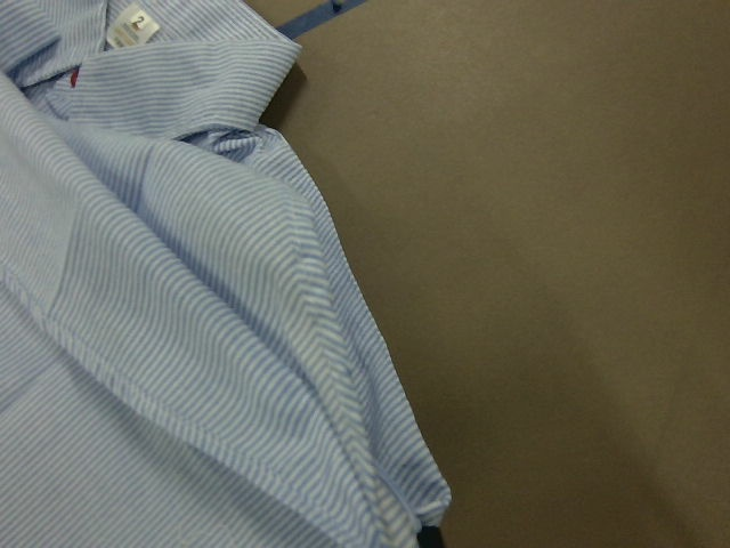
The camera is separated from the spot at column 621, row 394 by nineteen centimetres.
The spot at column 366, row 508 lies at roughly fifteen centimetres from the camera.
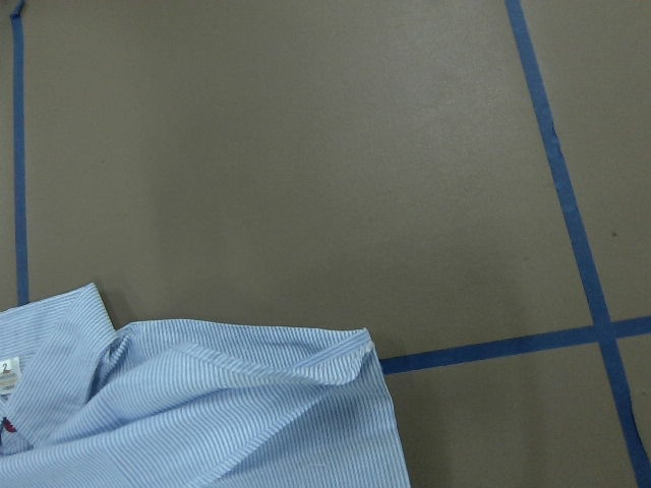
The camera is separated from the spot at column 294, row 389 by thirty centimetres.
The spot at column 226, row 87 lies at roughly thirty-six centimetres from the camera.
